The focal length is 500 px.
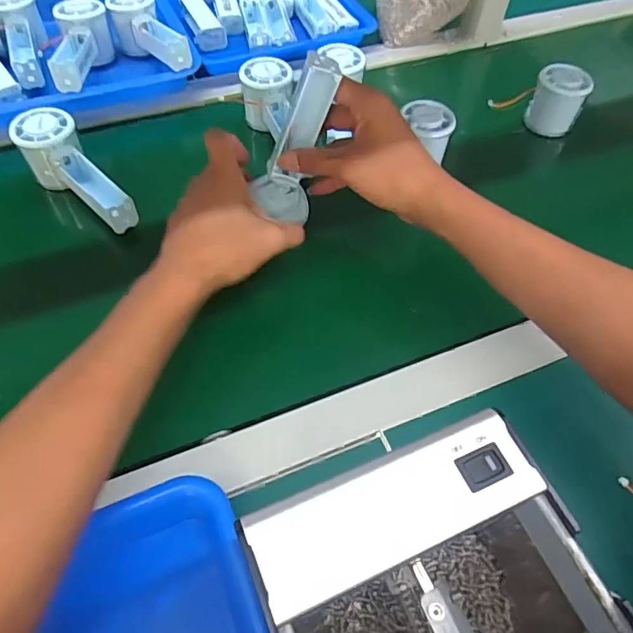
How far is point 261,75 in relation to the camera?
53.6 centimetres

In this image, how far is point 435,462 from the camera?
8.38 inches

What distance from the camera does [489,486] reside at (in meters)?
0.207

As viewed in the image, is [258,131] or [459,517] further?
[258,131]

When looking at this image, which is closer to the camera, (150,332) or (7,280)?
(150,332)

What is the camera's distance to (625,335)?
0.304 meters

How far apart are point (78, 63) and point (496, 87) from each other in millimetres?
547

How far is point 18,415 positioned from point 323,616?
0.189m

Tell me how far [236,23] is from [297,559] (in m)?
0.668

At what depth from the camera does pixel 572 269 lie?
0.323 metres

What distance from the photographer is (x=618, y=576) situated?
33.5cm

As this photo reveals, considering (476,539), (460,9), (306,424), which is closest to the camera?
(476,539)

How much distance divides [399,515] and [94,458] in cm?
16.8

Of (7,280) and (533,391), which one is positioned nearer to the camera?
(533,391)

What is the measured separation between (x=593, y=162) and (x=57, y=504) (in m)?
0.668

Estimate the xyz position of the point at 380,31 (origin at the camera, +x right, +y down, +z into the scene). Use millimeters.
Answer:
(86, -381, 673)

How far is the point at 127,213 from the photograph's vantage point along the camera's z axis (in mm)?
456

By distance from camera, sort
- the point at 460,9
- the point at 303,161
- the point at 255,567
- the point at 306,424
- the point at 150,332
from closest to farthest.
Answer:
the point at 255,567, the point at 150,332, the point at 306,424, the point at 303,161, the point at 460,9

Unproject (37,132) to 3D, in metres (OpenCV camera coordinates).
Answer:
(-0.258, -0.171, 0.467)

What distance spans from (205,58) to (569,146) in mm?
475

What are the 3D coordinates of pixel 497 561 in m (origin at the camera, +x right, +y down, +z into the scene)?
(0.092, 0.124, 0.256)

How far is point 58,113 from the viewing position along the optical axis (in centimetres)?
48.3

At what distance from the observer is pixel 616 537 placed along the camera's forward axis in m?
0.344
